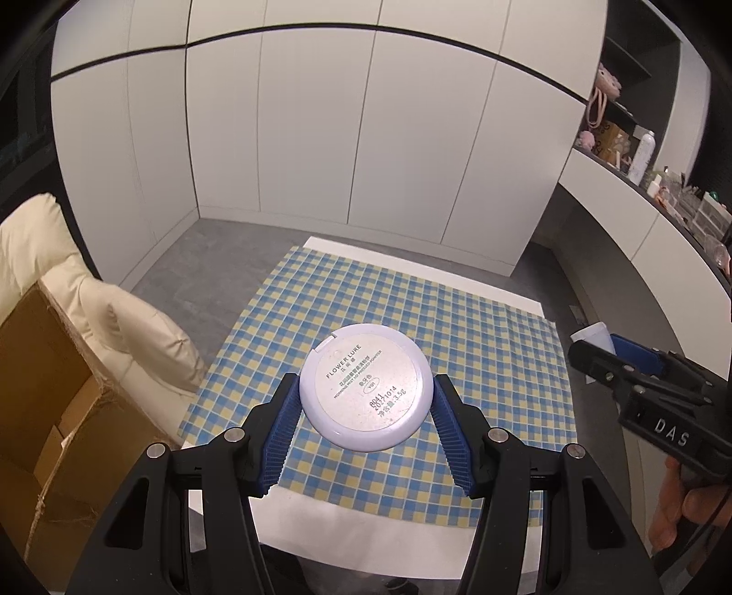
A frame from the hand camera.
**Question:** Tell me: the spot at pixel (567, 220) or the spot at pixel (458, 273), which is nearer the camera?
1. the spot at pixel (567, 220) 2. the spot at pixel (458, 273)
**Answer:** 2

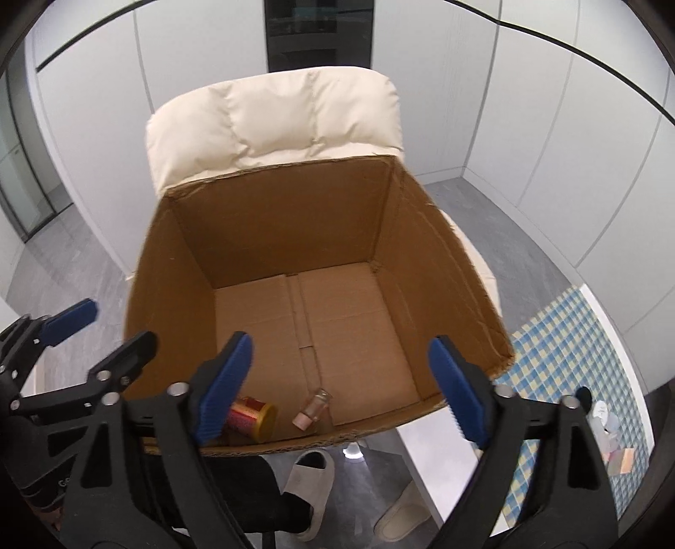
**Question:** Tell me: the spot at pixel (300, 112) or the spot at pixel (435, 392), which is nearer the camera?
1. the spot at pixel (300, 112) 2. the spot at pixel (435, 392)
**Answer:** 2

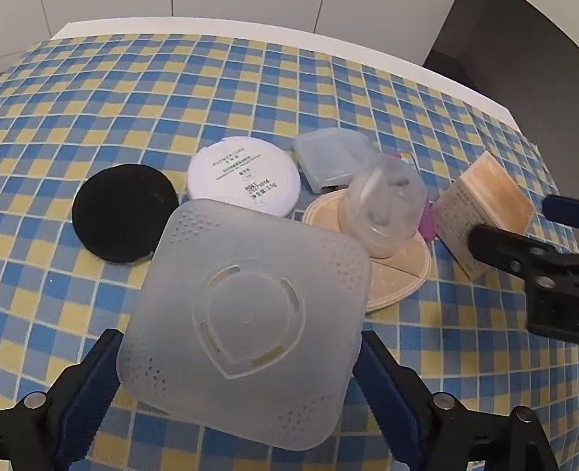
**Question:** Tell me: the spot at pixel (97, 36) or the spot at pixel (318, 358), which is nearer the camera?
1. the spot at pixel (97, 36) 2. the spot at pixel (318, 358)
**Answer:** 2

